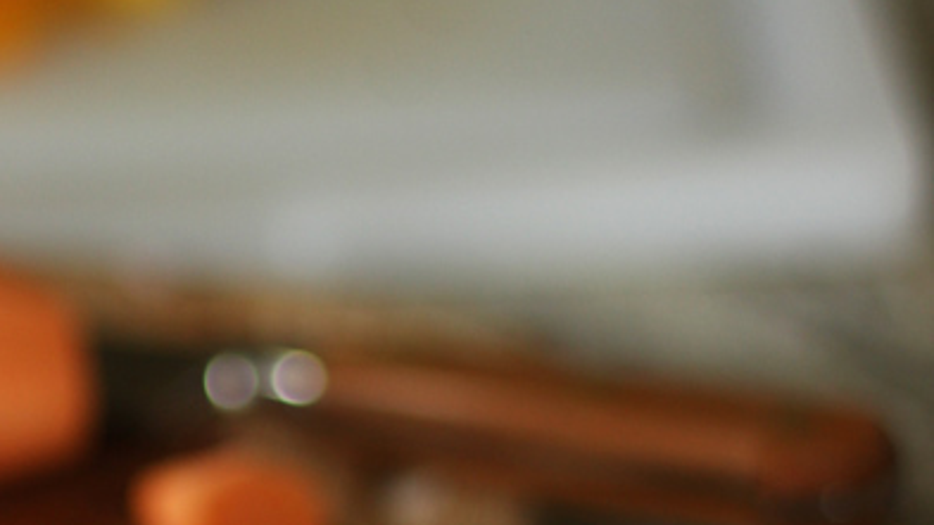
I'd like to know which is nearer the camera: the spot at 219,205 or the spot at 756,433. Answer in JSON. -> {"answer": "spot at 756,433"}
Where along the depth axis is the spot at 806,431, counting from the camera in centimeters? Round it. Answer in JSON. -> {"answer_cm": 68}
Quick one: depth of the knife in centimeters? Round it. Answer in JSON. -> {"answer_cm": 69}
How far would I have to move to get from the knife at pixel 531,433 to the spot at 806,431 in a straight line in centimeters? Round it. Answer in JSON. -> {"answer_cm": 5}
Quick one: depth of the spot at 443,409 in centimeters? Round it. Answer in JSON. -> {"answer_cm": 70}
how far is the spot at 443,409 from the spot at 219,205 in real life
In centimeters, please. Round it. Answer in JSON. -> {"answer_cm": 26}
